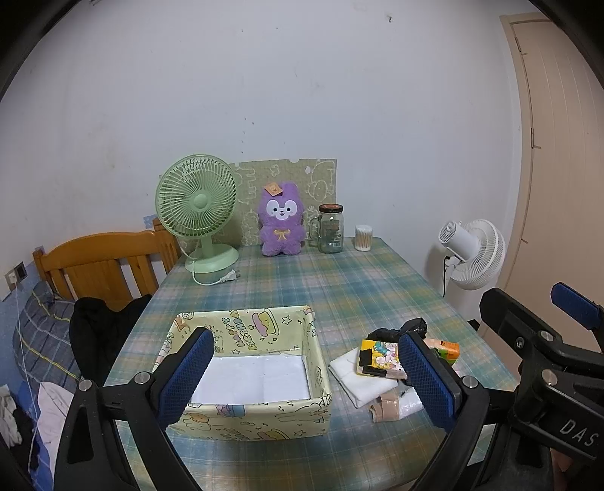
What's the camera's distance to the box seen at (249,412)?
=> 18.0 cm
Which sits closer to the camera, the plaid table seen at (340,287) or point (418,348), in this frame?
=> point (418,348)
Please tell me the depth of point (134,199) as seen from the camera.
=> 63.3 cm
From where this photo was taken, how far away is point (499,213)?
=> 88.7 cm
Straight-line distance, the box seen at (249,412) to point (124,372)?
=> 29.5 cm
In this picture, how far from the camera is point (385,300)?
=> 48.6 cm
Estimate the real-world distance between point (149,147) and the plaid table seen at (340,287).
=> 74.2 cm
